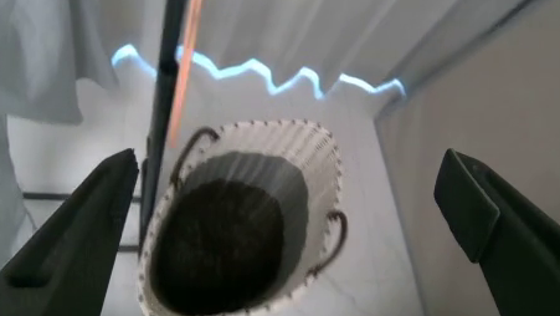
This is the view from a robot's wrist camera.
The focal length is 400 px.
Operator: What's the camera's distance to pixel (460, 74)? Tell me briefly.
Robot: Roughly 1.35 m.
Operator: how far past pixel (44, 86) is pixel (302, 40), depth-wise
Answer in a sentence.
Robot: That's about 0.73 m.
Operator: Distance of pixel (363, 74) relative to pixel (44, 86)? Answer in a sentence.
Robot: I'd say 1.20 m.
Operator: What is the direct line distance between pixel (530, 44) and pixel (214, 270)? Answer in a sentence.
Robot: The distance is about 1.08 m.
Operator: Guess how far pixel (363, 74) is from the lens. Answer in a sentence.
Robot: I'd say 1.56 m.
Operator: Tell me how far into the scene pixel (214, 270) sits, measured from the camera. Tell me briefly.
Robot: Depth: 1.13 m.
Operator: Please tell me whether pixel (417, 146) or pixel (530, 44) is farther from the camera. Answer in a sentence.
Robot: Pixel (417, 146) lies farther out.
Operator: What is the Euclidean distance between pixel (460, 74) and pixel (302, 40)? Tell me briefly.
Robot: Looks like 0.53 m.
